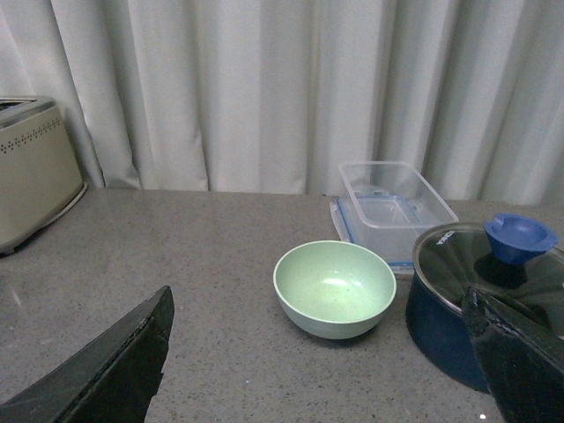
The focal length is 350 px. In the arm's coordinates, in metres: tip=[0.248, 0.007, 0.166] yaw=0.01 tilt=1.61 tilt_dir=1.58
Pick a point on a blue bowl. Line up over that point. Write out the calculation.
Blue bowl: at (517, 238)
Going straight down, the gripper lands: below the image
Offset right in the image ≈ 0.210 m
Offset up in the image ≈ 0.200 m
Image right, in the arm's axes = (cos(yaw), sin(yaw)) = (cos(0.01), sin(0.01)) = (1.000, 0.010)
Image up, in the arm's axes = (-sin(yaw), cos(yaw)) = (-0.010, 1.000)
Move = offset right × image right + offset up × image up = 0.210 × (1.000, 0.010) + 0.200 × (-0.010, 1.000) = (0.208, 0.202) m
Target = tip + move = (0.248, 0.007) + (0.208, 0.202) = (0.456, 0.209) m
Length of the move = √(0.208² + 0.202²) = 0.290 m
Lined up already (within 0.02 m)? 0.290 ≥ 0.02, so no
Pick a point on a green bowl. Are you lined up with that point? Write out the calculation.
Green bowl: at (333, 285)
Going straight down, the gripper lands: below the image
Offset right in the image ≈ 0.052 m
Offset up in the image ≈ 0.277 m
Image right, in the arm's axes = (cos(yaw), sin(yaw)) = (cos(0.01), sin(0.01)) = (1.000, 0.010)
Image up, in the arm's axes = (-sin(yaw), cos(yaw)) = (-0.010, 1.000)
Move = offset right × image right + offset up × image up = 0.052 × (1.000, 0.010) + 0.277 × (-0.010, 1.000) = (0.049, 0.278) m
Target = tip + move = (0.248, 0.007) + (0.049, 0.278) = (0.297, 0.285) m
Length of the move = √(0.049² + 0.278²) = 0.282 m
Lined up (within 0.02 m)? 0.282 ≥ 0.02, so no
